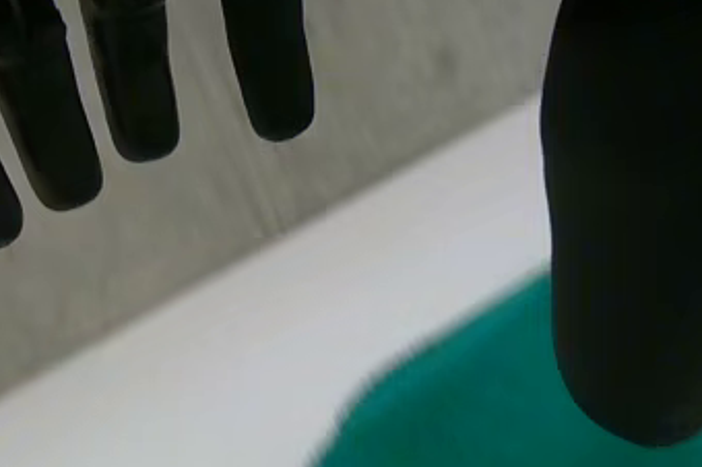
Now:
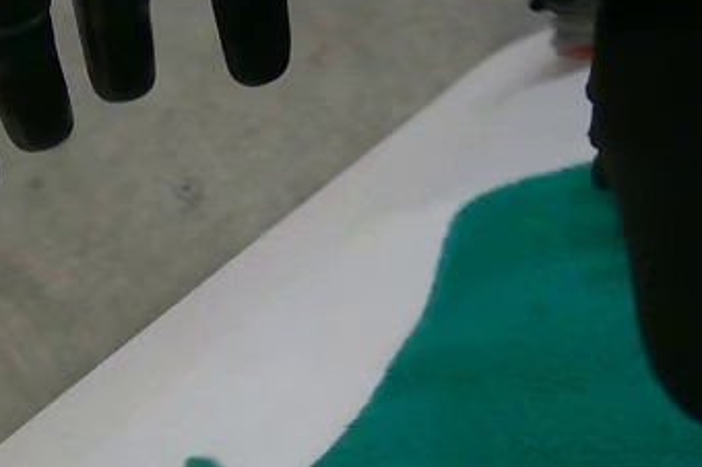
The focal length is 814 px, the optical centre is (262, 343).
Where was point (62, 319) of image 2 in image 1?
[306, 161]
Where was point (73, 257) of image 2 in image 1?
[327, 103]
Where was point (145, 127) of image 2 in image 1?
out of view
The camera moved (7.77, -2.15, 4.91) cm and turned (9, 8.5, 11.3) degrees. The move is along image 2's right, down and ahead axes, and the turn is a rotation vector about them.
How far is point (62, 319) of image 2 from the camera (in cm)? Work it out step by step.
In image 1: (306, 161)
Lens distortion: small
Without the rotation = (306, 161) rotated by (-9, -8.5, -11.3) degrees = (162, 297)
Disparity in x = 162 - 62 = 100 px
Pixels from centre = 162 - 262 = -100 px
Depth = (focal length × move right - pixels from centre × move ahead) / disparity = (814 × 7.77 - (-100) × 4.91) / 100 = (6324.78 - (-491)) / 100 = 6815.78 / 100 = 68.2 cm
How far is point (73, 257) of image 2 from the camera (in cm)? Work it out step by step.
In image 1: (327, 103)
Lens distortion: small
Without the rotation = (327, 103) rotated by (-9, -8.5, -11.3) degrees = (172, 240)
Disparity in x = 172 - 73 = 99 px
Pixels from centre = 172 - 262 = -90 px
Depth = (focal length × move right - pixels from centre × move ahead) / disparity = (814 × 7.77 - (-90) × 4.91) / 99 = (6324.78 - (-441.9)) / 99 = 6766.68 / 99 = 68.4 cm
